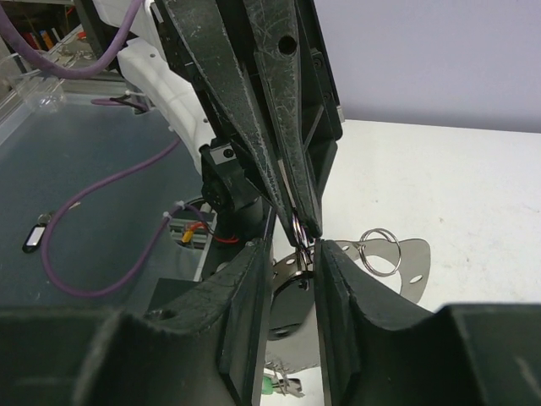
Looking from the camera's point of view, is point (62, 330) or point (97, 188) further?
point (97, 188)

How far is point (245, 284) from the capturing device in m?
0.10

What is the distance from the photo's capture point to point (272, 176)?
0.485ft

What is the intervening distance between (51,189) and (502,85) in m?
0.77

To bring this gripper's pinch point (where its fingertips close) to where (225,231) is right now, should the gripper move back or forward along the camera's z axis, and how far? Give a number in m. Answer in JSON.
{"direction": "forward", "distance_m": 0.364}

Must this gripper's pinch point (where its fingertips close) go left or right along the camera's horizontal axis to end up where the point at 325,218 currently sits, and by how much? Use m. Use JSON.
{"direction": "right", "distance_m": 0.072}

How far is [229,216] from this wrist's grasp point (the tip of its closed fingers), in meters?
0.34

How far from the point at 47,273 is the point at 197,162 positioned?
0.25 m

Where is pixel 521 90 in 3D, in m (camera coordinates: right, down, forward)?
(0.441, -0.196, 0.603)

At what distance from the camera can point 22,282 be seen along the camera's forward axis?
0.49m

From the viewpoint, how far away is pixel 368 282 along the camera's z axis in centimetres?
9.5

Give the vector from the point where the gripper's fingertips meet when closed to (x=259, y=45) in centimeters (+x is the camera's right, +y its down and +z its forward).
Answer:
(-1.4, -8.4, 0.5)

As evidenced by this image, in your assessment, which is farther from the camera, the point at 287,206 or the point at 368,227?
the point at 368,227

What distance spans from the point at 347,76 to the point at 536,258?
41.5cm

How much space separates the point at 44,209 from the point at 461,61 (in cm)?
70.3

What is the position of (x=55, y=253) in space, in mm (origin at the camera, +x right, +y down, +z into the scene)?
(-292, 69, 523)

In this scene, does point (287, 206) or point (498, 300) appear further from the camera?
point (498, 300)

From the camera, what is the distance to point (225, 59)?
158mm

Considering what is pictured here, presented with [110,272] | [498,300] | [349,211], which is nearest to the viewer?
[498,300]

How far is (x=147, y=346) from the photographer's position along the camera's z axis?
1.61 inches

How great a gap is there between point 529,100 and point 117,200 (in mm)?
719

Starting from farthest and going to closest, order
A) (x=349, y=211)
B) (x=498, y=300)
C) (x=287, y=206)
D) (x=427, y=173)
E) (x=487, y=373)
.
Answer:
(x=427, y=173), (x=349, y=211), (x=498, y=300), (x=287, y=206), (x=487, y=373)

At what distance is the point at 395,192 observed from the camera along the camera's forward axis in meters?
0.56

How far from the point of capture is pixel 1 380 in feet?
0.10

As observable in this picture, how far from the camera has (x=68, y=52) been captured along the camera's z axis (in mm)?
878

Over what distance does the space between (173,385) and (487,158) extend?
0.68 m

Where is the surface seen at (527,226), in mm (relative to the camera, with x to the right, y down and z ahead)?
(379, 34, 507)
